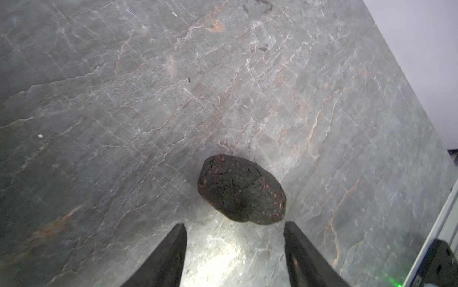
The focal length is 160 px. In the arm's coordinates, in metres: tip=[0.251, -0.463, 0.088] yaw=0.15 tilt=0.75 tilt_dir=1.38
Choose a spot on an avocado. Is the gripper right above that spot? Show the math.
Avocado: at (241, 190)
Going straight down, the gripper lands at: (207, 213)
Offset right in the image ≈ 0.018 m
Offset up in the image ≈ 0.023 m
Image right, in the arm's axes = (cos(yaw), sin(yaw)) = (cos(0.15), sin(0.15)) = (0.989, 0.149)
Image up, in the arm's axes = (-sin(yaw), cos(yaw)) = (-0.149, 0.989)
Move = offset right · image right + offset up · image up = 0.018 · (0.989, 0.149) + 0.023 · (-0.149, 0.989) = (0.014, 0.025) m
New position = tip + move = (0.251, -0.463) + (0.014, 0.025) = (0.265, -0.438) m
Distance to move = √(0.014² + 0.025²) = 0.029 m
Lined up (within 0.02 m)? 0.029 ≥ 0.02, so no
